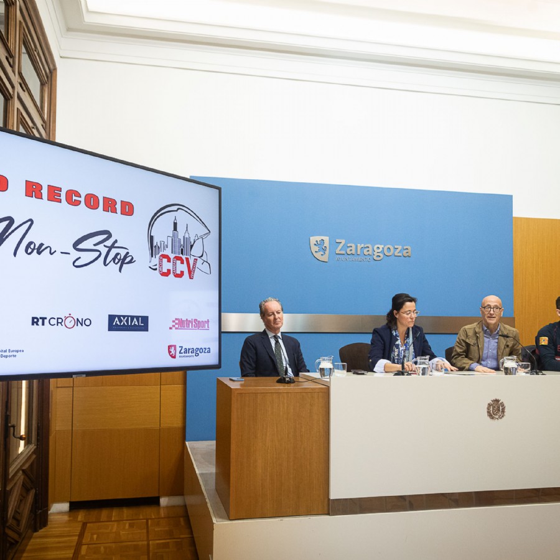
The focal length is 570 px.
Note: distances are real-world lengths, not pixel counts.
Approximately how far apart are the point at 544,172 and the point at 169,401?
404 cm

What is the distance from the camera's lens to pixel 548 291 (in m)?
5.34

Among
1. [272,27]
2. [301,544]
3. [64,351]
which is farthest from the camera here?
[272,27]

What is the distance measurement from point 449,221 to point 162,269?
3431mm

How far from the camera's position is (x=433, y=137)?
17.2 ft

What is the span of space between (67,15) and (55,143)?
282cm

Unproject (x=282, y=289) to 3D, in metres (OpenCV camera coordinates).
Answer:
(0.02, 0.08, 4.82)

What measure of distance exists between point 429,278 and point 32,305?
149 inches

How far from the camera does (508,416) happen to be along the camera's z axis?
2.95 meters

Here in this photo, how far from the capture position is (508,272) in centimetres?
523

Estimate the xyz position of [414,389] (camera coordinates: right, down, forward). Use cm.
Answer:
(67, 55, 285)

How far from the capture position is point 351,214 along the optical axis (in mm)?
4973

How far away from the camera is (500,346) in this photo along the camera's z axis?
3.96 metres

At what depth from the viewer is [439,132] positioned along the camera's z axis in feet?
17.2

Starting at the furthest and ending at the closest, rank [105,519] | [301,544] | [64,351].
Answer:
[105,519] → [301,544] → [64,351]

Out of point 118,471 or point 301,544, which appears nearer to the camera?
point 301,544

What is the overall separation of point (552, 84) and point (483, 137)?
0.94m

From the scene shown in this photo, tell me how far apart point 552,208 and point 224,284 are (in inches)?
126

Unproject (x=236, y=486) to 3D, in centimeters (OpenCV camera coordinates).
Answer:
(-20, 94, 260)

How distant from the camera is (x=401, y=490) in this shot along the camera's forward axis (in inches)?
109

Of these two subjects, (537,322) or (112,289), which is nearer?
(112,289)

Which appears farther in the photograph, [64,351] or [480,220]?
[480,220]

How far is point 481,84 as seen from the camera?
17.6 feet
